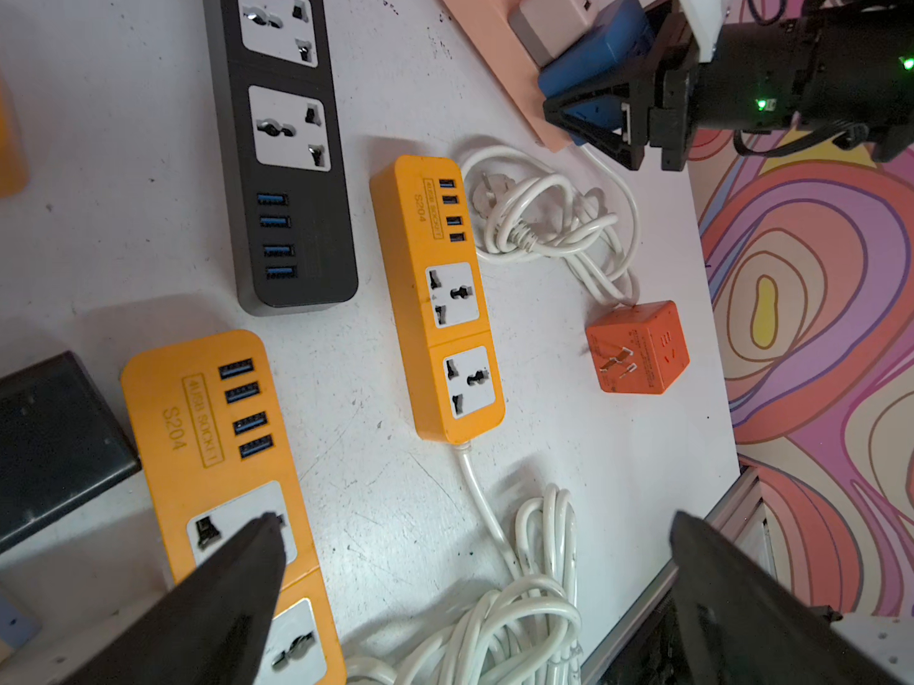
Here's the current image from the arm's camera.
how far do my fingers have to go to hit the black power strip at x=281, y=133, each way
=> Left 0.089 m, then up 0.068 m, then forward 0.145 m
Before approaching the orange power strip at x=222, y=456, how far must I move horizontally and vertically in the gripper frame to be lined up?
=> Left 0.099 m, then down 0.036 m
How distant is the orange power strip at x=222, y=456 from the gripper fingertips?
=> 0.122 m
